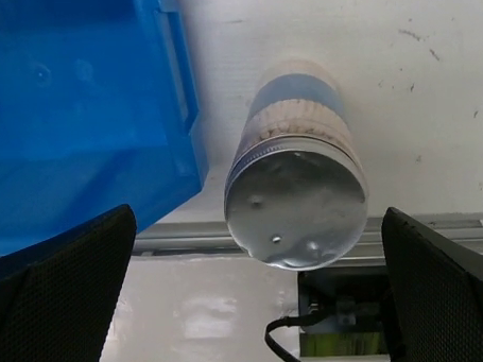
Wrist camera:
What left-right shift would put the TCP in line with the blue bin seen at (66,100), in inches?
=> My estimate is 5.8in left.
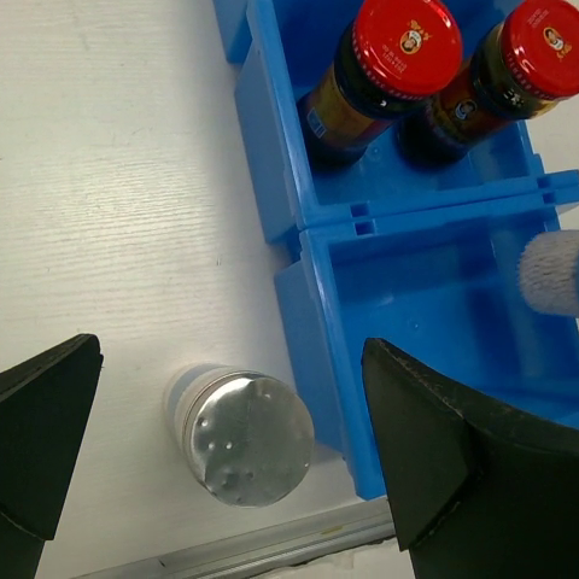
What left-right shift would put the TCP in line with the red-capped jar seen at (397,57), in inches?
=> My estimate is 3.4in right.
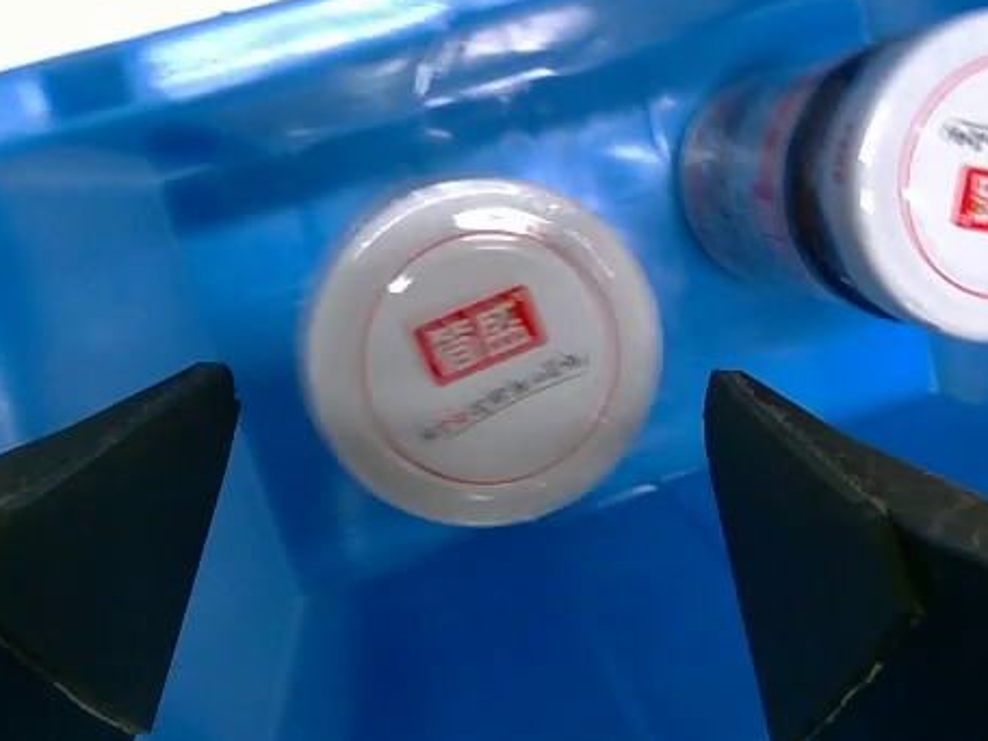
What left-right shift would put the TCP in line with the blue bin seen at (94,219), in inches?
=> My estimate is 3.0in left.
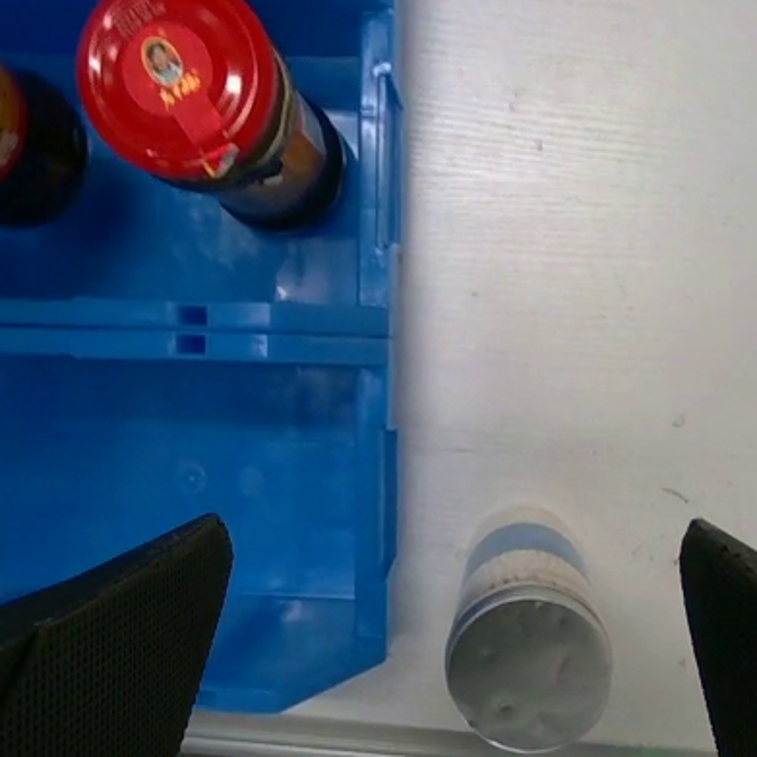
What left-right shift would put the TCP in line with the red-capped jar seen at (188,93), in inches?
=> My estimate is 3.6in left.
